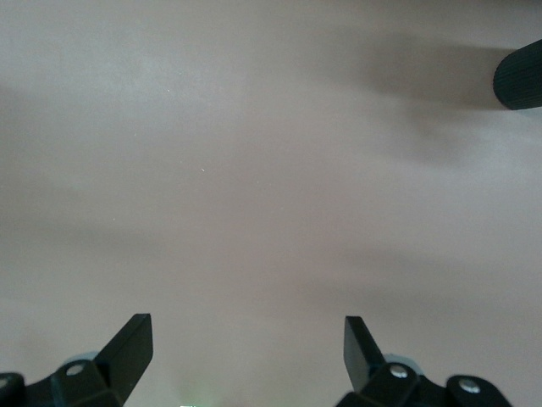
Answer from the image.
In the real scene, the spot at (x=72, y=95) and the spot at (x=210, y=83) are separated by 24.1 cm, point to point.
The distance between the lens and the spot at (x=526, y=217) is 57.8 cm.
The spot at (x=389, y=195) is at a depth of 57.8 cm.
